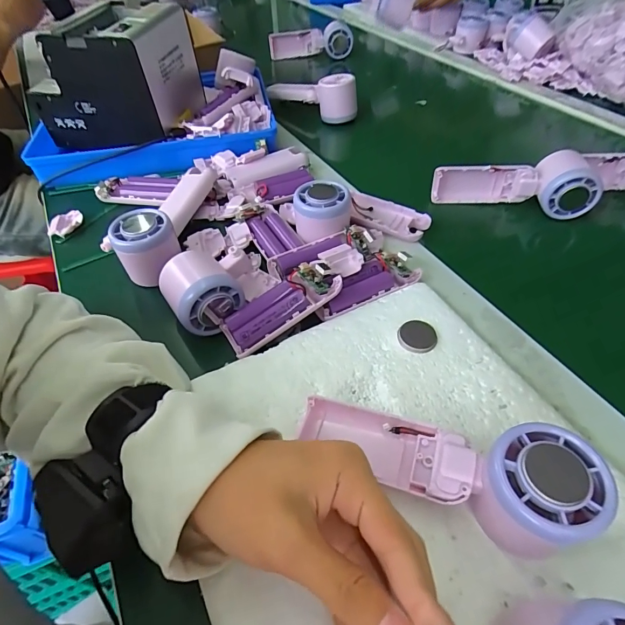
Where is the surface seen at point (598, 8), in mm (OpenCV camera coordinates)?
(417, -443, 580)

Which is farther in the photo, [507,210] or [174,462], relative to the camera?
[507,210]

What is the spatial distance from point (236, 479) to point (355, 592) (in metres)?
0.068

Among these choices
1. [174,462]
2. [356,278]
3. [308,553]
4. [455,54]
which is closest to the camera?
[308,553]

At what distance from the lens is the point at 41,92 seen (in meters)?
0.490

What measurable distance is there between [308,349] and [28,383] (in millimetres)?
188

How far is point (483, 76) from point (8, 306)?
826mm

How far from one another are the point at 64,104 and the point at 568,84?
29.67 inches

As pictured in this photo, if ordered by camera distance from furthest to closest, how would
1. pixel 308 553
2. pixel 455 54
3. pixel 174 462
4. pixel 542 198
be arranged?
pixel 455 54, pixel 542 198, pixel 174 462, pixel 308 553

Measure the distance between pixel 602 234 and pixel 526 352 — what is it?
0.281 m

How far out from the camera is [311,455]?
7.82 inches

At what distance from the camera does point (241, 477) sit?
185 millimetres

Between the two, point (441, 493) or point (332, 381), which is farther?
point (332, 381)

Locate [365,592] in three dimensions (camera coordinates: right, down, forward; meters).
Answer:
(0.022, 0.116, 0.164)

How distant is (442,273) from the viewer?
1.271 ft

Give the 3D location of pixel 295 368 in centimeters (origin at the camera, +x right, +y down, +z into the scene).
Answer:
(-1.3, 4.3, 30.6)

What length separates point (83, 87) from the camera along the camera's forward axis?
1.540 feet

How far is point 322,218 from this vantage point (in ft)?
1.241

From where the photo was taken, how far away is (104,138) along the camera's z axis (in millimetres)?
528

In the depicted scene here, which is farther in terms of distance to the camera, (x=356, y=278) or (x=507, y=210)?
(x=507, y=210)

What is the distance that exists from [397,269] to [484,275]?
232 mm

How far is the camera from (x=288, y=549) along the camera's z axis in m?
0.166

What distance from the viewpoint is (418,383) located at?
0.291 m
